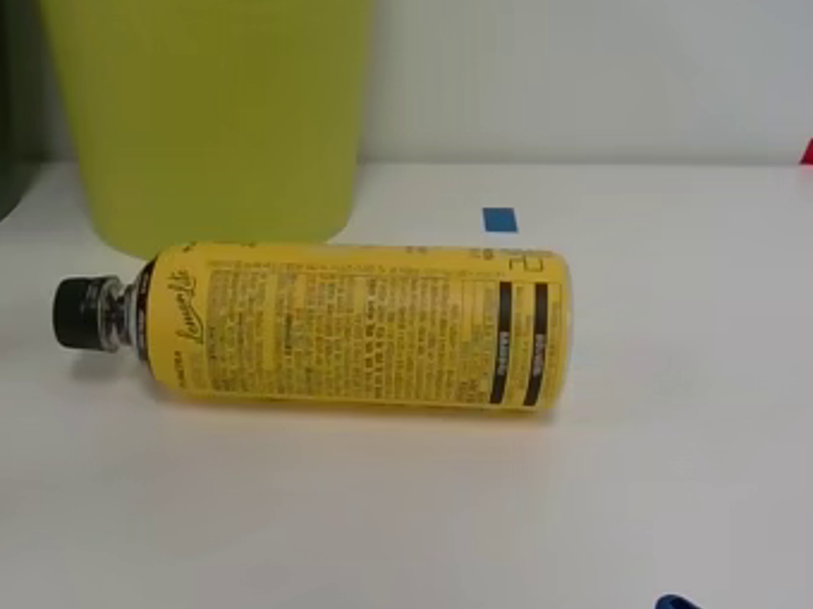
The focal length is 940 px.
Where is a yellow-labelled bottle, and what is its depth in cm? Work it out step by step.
Location: (414, 325)
Edges: (53, 315), (567, 332)
Apparent span = √((567 − 53)² + (332 − 315)²) = 514 px
Actual span ≈ 20.5 cm
Distance from the camera = focal length × actual span ÷ apparent span = 940 × 20.5 ÷ 514 = 37.5 cm
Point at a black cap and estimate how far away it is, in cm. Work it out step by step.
Location: (80, 304)
Edges: (80, 278), (80, 349)
Apparent span = 349 − 278 = 71 px
Actual span ≈ 3.0 cm
Distance from the camera = focal length × actual span ÷ apparent span = 940 × 3.0 ÷ 71 = 39.7 cm
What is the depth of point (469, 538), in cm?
32.3
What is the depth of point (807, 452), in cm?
36.4
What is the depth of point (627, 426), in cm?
37.9
